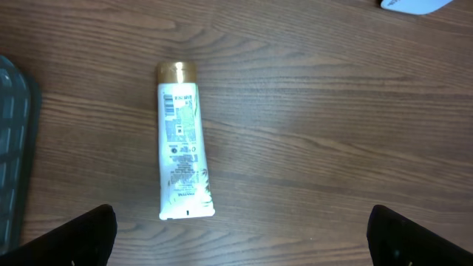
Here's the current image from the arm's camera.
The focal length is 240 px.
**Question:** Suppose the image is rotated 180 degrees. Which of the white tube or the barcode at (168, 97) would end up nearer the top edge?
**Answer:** the white tube

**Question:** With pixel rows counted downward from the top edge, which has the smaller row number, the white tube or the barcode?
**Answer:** the barcode

